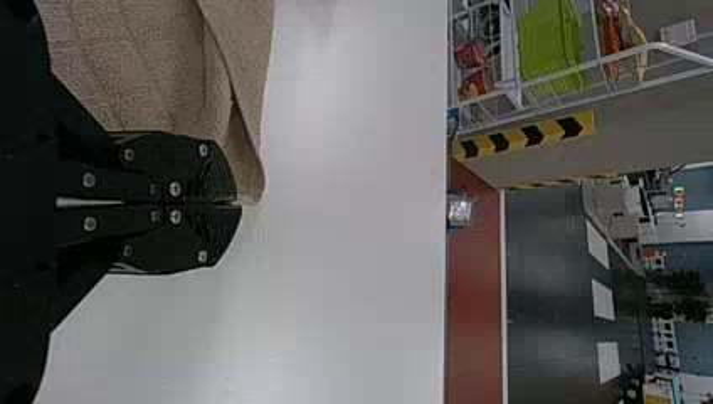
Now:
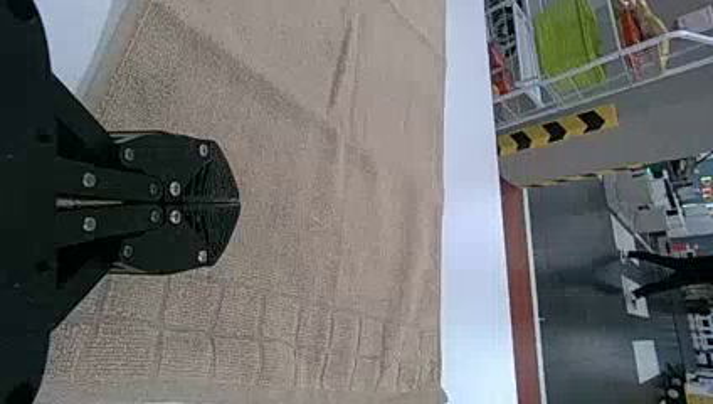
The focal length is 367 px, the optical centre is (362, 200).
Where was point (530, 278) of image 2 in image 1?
[501, 280]
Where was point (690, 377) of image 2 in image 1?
[648, 379]
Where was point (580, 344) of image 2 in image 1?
[546, 345]
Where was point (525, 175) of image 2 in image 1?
[502, 177]
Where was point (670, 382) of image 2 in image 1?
[629, 383]
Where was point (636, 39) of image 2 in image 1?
[616, 48]
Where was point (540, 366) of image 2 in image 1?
[504, 367]
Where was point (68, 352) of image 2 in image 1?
out of view
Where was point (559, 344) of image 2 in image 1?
[524, 344]
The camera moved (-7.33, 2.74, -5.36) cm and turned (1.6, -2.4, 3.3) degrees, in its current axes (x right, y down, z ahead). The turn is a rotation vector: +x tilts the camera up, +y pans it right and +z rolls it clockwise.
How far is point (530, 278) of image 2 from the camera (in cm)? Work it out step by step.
In image 1: (501, 280)
Lens distortion: small
Without the rotation = (501, 280) rotated by (-1.6, 2.4, -3.3) degrees = (525, 283)
Disparity in x = 525 - 530 = -5 px, too small to triangulate
Depth by eye ~ 278.2 cm
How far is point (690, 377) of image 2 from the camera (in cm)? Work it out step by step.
In image 1: (648, 379)
Lens distortion: small
Without the rotation = (648, 379) rotated by (-1.6, 2.4, -3.3) degrees = (689, 380)
Disparity in y = 380 - 377 = 3 px, too small to triangulate
Depth by eye ~ 675.1 cm
